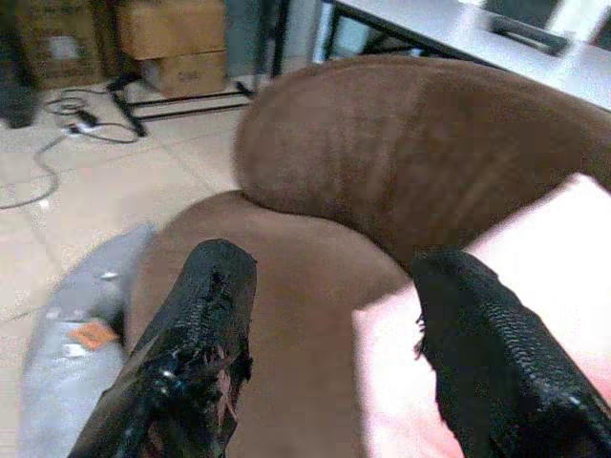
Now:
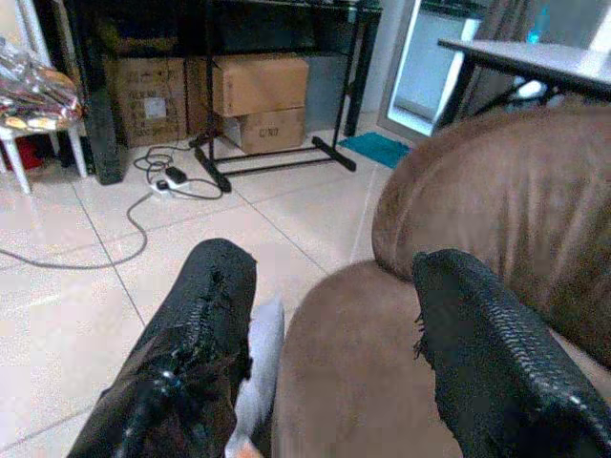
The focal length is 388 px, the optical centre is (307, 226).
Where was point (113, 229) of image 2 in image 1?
[20, 172]
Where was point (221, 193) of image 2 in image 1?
[137, 136]
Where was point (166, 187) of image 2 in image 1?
[77, 131]
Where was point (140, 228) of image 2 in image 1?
[50, 171]
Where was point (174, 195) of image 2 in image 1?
[86, 138]
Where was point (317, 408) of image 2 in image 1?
[151, 295]
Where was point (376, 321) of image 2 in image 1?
[217, 233]
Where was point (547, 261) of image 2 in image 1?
[362, 185]
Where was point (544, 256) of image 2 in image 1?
[360, 181]
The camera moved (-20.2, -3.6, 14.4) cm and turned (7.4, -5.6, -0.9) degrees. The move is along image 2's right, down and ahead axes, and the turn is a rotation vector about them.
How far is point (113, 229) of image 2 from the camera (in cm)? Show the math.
Match in image 1: (20, 172)
Lens distortion: small
Corrected for the turn = (20, 172) rotated by (-7.4, 5.6, 0.9) degrees = (78, 220)
Parallax in x = 78 - 113 = -35 px
Pixels from centre = 78 - 307 = -229 px
Depth = (focal length * move right - pixels from centre * move ahead) / parallax = (388 * (-20.2) - (-229) * 14.4) / (-35) = (-7837.6 - (-3297.6)) / (-35) = -4540 / (-35) = 129.7 cm
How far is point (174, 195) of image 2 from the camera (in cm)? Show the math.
Match in image 1: (86, 138)
Lens distortion: small
Corrected for the turn = (86, 138) rotated by (-7.4, 5.6, 0.9) degrees = (138, 189)
Parallax in x = 138 - 174 = -36 px
Pixels from centre = 138 - 307 = -169 px
Depth = (focal length * move right - pixels from centre * move ahead) / parallax = (388 * (-20.2) - (-169) * 14.4) / (-36) = (-7837.6 - (-2433.6)) / (-36) = -5404 / (-36) = 150.1 cm
